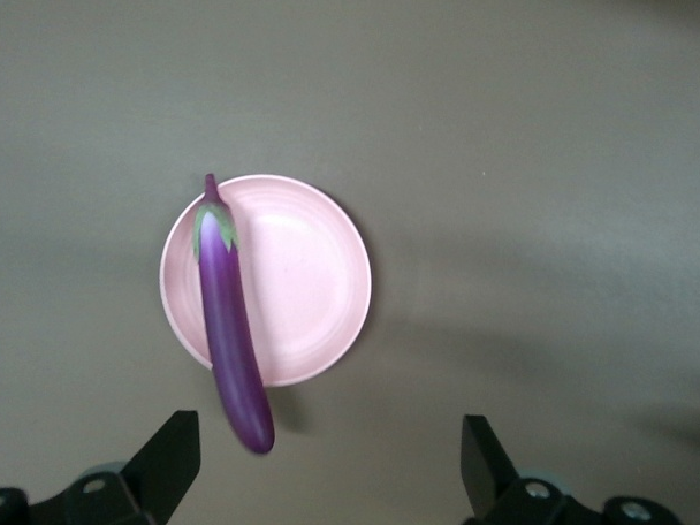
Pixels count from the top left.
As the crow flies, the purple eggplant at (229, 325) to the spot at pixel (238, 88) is nine inches.
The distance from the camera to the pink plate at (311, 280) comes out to seventeen inches.
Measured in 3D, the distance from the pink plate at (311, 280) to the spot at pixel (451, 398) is seven inches.
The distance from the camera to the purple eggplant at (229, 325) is fifteen inches.
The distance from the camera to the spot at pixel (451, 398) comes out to seventeen inches.
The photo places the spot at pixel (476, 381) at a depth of seventeen inches.
